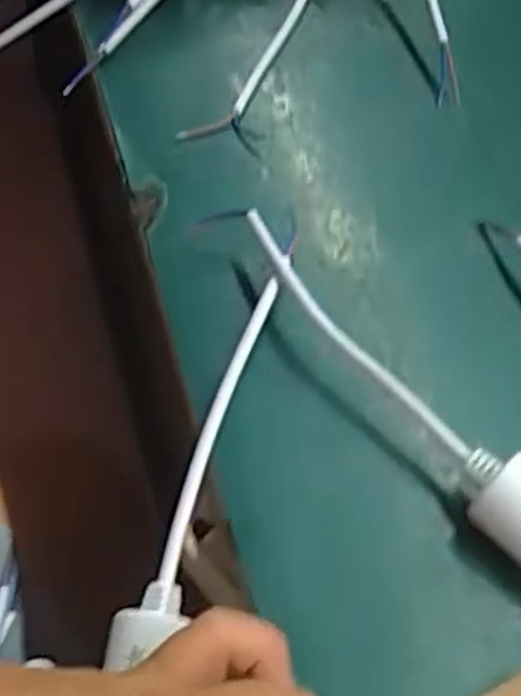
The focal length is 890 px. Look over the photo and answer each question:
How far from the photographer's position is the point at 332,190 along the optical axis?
1.285 feet

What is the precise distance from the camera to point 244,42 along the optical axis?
45.5 cm

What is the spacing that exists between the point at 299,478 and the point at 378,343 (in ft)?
0.207

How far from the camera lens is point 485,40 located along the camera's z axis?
50.3cm

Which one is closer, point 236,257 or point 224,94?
point 236,257

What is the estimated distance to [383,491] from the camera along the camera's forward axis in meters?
0.313

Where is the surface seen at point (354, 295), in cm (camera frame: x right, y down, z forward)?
(3.8, -2.1, 35.7)

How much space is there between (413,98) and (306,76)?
54 millimetres

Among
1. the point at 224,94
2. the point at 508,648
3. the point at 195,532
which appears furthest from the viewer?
the point at 224,94

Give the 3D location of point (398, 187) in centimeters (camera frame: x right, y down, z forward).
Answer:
(6.3, -7.3, 40.5)

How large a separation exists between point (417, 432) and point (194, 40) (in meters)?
0.252

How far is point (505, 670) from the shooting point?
280 millimetres

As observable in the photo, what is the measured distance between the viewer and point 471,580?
29.8 cm

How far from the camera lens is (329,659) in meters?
0.276

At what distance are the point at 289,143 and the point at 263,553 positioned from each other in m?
0.203

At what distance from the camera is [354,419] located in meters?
0.333

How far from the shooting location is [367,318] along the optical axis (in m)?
0.348

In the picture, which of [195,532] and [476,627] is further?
[195,532]

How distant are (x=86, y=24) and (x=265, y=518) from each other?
301mm

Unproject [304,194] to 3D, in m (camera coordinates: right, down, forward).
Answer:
(0.019, -0.066, 0.380)

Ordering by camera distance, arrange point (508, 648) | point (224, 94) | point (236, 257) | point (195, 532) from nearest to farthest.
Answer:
point (508, 648), point (195, 532), point (236, 257), point (224, 94)

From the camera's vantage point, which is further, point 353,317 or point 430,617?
point 353,317
